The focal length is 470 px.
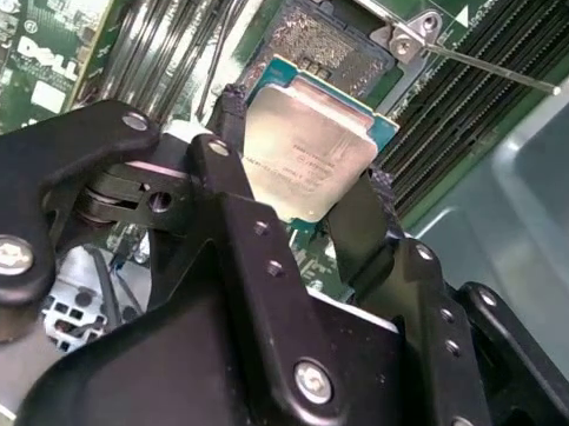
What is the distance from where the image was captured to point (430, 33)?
7.32 inches

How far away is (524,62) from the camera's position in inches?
7.53

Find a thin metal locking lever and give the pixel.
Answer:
[497,70]

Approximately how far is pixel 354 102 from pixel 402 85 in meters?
0.07

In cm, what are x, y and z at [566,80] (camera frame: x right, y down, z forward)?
(11.8, -5.6, 19.8)

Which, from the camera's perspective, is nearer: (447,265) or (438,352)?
(438,352)

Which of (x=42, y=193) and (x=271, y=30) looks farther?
(x=271, y=30)

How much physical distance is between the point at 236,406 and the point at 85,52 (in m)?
0.18

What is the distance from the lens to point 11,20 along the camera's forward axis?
0.602 ft

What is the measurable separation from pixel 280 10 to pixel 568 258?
137mm

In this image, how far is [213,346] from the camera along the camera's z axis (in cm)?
6.8

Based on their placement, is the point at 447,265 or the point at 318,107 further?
the point at 447,265

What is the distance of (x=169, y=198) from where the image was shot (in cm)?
10.6

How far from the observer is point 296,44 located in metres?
0.19

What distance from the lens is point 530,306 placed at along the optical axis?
16.8 centimetres

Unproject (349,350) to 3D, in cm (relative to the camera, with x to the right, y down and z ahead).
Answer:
(1.1, 2.4, 8.3)

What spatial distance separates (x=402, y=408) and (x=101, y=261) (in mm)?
197

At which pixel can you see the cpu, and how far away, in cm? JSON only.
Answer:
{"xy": [312, 145], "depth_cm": 14.4}

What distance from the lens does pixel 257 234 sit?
8.4 centimetres
